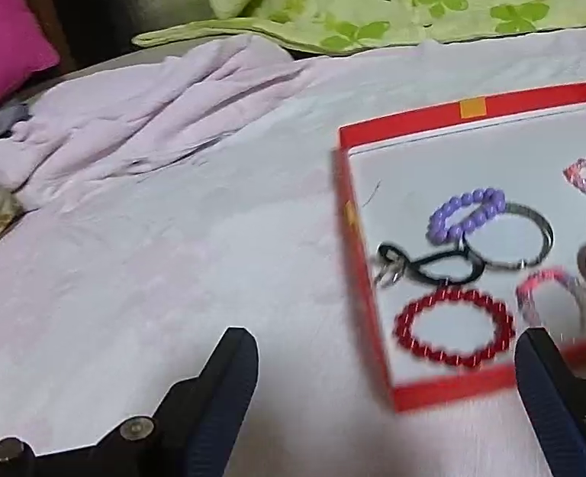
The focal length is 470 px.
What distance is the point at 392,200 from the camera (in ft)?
1.171

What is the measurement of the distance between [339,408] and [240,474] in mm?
68

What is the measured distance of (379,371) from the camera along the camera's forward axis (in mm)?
262

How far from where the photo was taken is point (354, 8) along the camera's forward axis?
0.704m

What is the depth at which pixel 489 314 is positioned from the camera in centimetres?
25.6

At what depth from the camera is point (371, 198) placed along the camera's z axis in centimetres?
36.8

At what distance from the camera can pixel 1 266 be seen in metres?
0.482

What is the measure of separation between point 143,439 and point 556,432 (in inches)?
3.22

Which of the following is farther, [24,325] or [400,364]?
[24,325]

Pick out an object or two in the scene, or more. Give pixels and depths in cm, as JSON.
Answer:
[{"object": "pink blanket", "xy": [116, 301], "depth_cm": 36.9}]

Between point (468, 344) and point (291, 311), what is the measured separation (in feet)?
0.399

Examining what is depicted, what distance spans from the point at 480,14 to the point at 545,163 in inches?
16.00

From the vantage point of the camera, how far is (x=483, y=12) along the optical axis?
2.028 ft

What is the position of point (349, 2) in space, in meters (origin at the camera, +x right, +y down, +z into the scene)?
(0.083, -0.395, 0.714)

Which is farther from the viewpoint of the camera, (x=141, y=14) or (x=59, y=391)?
(x=141, y=14)

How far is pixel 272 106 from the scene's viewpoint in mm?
578

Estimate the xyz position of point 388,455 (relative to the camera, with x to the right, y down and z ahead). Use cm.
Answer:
(4.6, 11.3, 22.2)
